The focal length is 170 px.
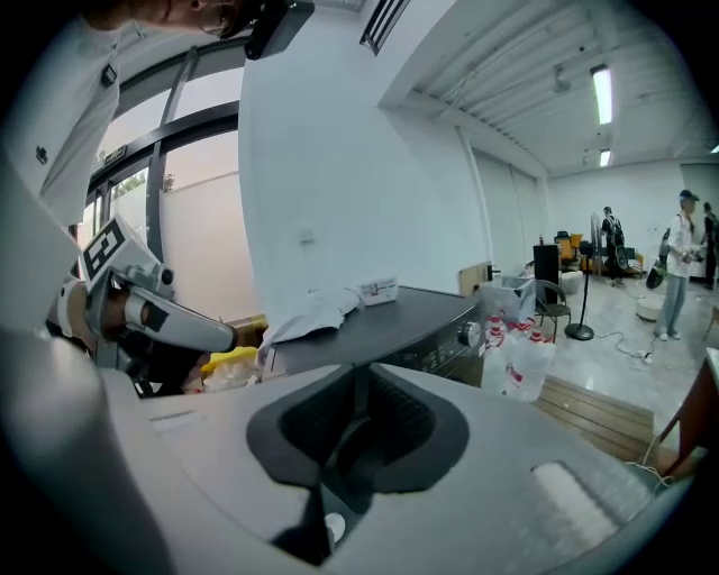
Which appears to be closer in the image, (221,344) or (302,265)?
(221,344)

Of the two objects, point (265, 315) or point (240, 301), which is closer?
point (265, 315)

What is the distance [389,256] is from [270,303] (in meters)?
0.909

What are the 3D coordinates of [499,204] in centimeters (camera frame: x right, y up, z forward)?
(215.8, 118.6, 200.4)

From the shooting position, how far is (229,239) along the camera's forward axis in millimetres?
1158

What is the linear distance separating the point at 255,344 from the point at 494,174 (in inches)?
152.29

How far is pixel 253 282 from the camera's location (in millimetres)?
1244

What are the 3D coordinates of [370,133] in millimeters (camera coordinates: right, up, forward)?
(107, 1237, 1133)

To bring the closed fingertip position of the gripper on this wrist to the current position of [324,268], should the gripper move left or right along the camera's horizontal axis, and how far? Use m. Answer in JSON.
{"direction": "left", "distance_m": 0.216}

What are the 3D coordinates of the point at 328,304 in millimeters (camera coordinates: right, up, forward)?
(-84, -64, 490)

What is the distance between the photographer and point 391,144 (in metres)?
1.202

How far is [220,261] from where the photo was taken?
115.2cm

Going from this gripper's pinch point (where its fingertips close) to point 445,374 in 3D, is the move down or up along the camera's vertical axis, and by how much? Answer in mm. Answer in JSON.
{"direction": "down", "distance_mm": 174}

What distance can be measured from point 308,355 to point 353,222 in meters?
0.999

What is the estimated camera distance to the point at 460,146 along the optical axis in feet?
4.870

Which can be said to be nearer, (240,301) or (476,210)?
(240,301)

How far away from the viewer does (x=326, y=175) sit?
1068 mm

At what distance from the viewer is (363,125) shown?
3.631 ft

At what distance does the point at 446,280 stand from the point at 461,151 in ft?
5.081

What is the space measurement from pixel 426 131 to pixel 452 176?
1.757ft

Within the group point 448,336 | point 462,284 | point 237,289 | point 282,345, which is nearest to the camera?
point 448,336

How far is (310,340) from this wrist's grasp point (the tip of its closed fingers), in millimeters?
351

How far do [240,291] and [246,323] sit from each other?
0.281 meters

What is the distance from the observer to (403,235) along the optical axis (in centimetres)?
129.2

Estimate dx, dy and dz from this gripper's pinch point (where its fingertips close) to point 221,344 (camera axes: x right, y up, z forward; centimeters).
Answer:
(-10.8, 0.1, 1.1)

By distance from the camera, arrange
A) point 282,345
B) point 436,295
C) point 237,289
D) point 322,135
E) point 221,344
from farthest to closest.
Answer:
point 237,289, point 322,135, point 436,295, point 282,345, point 221,344

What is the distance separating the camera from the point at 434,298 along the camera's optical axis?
0.543 meters
